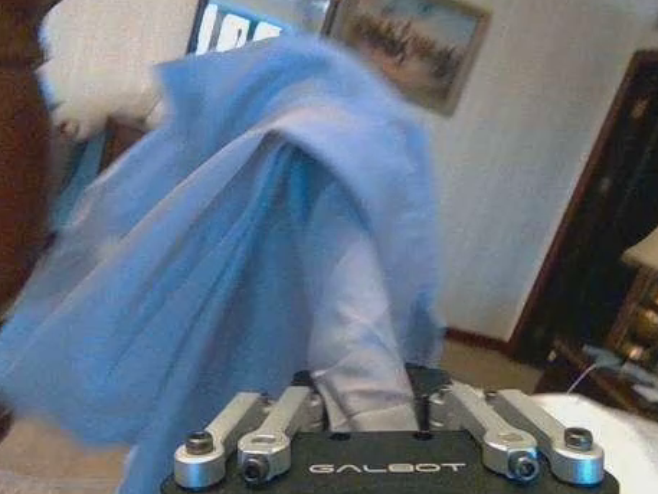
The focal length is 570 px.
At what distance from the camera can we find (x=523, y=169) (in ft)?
11.706

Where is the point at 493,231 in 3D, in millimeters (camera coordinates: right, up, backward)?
(1069, 103, -3665)

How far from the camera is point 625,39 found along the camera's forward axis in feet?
11.200

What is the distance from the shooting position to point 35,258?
0.277 metres

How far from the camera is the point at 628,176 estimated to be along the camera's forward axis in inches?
138.08

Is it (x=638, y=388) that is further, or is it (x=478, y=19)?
(x=478, y=19)

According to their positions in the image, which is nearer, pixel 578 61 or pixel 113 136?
pixel 113 136

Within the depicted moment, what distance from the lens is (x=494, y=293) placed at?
380.3 cm

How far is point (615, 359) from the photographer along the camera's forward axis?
2423 mm

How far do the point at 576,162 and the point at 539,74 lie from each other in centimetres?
63.2

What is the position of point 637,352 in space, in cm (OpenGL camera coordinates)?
(136.8, -46.7, -247.0)

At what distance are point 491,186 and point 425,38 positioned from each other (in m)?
1.001

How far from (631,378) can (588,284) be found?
1453 millimetres

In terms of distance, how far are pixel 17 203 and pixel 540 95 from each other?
141.84 inches

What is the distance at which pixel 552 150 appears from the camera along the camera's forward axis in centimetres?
355.9

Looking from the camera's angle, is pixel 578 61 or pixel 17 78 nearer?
pixel 17 78

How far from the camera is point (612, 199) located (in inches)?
139.27

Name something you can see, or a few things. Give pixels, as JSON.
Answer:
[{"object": "shirt", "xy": [252, 231]}]
